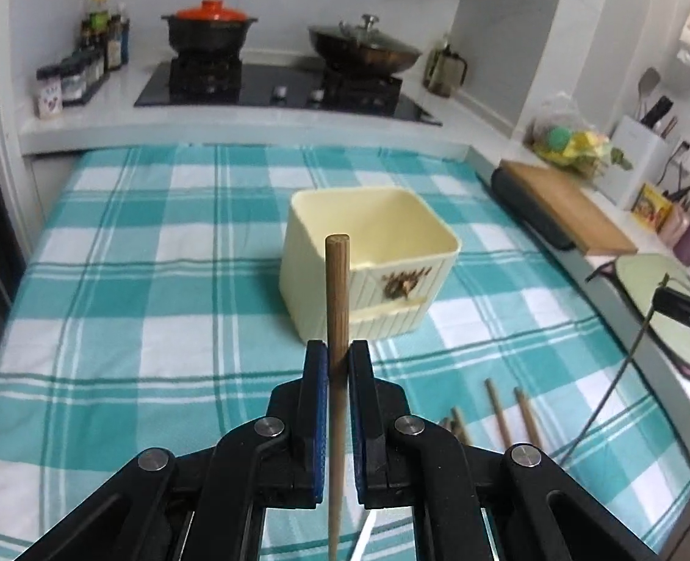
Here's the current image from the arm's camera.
I want to know how far pixel (221, 349) is from the camera. Around 37.0 centimeters
I want to know how far pixel (79, 428) is from the camera. Around 26.2 centimeters
I want to know how far pixel (27, 329) is from the camera. Around 30.6 centimeters
I want to know how far pixel (645, 235) is from the camera. Around 76.1 centimeters
I want to know how far pixel (515, 89) is from the camera. Around 92.2 centimeters
I want to know how far pixel (456, 330) is from the camera. Around 46.5 centimeters
